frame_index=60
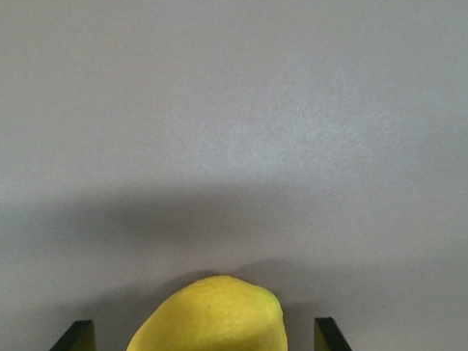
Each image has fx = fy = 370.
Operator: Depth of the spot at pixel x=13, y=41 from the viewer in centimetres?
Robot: The distance from the camera to the spot at pixel x=13, y=41 is 20.6 cm.
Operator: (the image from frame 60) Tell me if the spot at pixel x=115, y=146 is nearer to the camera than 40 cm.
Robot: yes
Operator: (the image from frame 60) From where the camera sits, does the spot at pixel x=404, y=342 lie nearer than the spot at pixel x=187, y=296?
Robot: no
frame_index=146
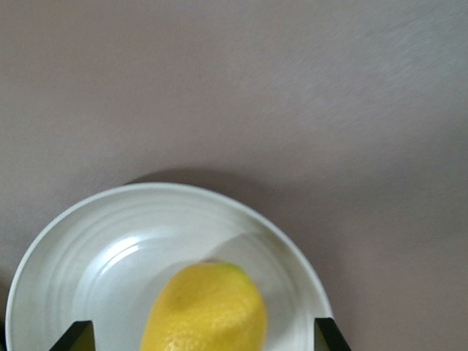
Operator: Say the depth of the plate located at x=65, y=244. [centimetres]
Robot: The camera sees the plate located at x=65, y=244 at a depth of 22.2 cm.
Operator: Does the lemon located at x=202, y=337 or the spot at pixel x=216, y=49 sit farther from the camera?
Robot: For the lemon located at x=202, y=337 versus the spot at pixel x=216, y=49, the deeper object is the spot at pixel x=216, y=49.
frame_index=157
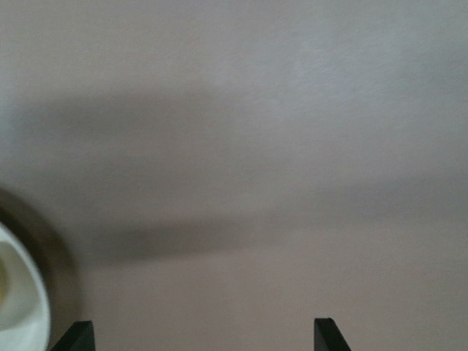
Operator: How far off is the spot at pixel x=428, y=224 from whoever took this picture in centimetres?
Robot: The camera sees the spot at pixel x=428, y=224 at a depth of 30.5 cm.
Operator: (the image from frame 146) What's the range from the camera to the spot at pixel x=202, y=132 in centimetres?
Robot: Looking through the camera, the spot at pixel x=202, y=132 is about 22.4 cm away.
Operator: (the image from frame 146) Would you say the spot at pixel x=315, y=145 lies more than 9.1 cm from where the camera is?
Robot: yes
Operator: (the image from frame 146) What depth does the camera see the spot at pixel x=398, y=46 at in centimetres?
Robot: Relative to the camera, the spot at pixel x=398, y=46 sits at a depth of 20.6 cm.
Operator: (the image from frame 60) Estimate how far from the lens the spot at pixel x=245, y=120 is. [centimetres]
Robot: The distance between the camera and the spot at pixel x=245, y=120 comes out to 20.6 cm.
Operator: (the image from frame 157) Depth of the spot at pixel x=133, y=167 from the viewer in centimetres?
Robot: The distance from the camera to the spot at pixel x=133, y=167 is 28.8 cm.
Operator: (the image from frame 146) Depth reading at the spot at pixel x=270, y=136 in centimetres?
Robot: The estimated depth of the spot at pixel x=270, y=136 from the camera is 21.9 cm.
